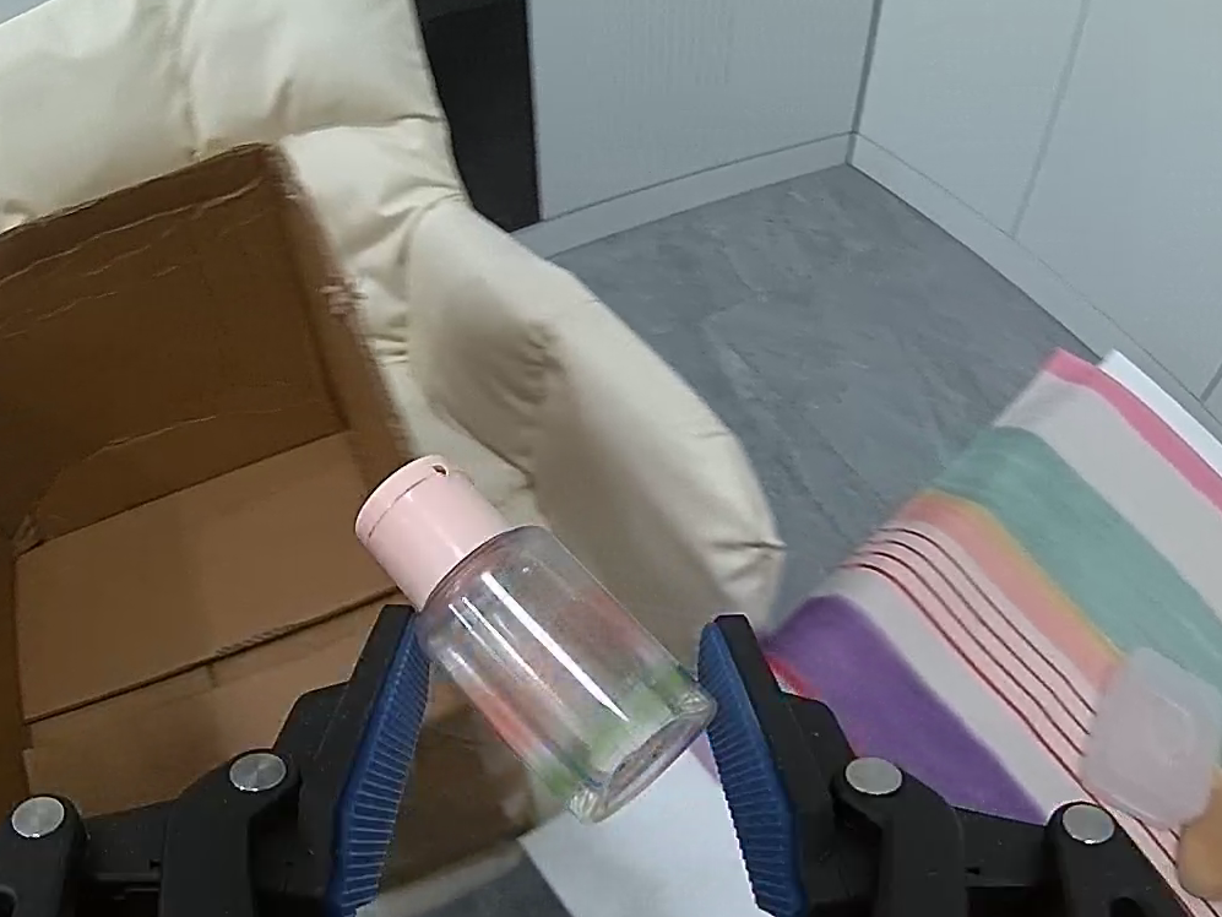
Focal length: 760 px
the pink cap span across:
0.019 m
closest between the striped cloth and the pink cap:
The pink cap
